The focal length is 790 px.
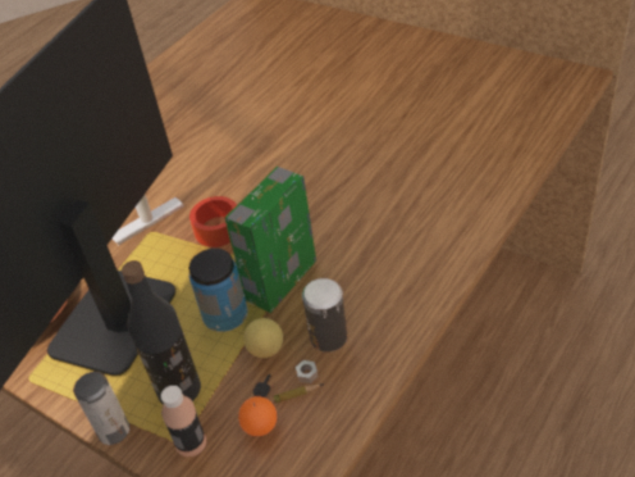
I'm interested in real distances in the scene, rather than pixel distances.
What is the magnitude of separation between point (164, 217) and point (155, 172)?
17.1 cm

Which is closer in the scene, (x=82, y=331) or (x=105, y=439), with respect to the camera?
(x=105, y=439)

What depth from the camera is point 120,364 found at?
1368 mm

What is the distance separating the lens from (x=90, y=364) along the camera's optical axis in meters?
1.375

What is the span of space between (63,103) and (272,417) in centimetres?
58.0

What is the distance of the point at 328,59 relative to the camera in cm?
200.1

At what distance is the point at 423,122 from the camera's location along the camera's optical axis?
1.779 metres

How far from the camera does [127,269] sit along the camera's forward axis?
1118mm

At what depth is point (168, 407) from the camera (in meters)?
1.160

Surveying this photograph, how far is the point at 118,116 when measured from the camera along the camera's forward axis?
1.341m

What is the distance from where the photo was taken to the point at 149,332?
1170 mm

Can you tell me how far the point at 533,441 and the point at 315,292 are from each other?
3.125 ft

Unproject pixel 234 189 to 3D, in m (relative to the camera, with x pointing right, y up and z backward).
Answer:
(-0.176, 0.105, -1.685)

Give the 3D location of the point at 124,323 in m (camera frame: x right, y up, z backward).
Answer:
(-0.350, -0.155, -1.432)

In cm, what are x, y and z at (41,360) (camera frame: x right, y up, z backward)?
(-49.3, -21.9, -140.4)

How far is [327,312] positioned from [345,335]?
9.0 cm

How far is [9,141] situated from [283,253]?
1.640 feet

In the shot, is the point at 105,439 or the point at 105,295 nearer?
the point at 105,439

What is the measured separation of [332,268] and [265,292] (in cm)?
16.3

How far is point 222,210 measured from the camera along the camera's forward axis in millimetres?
1615
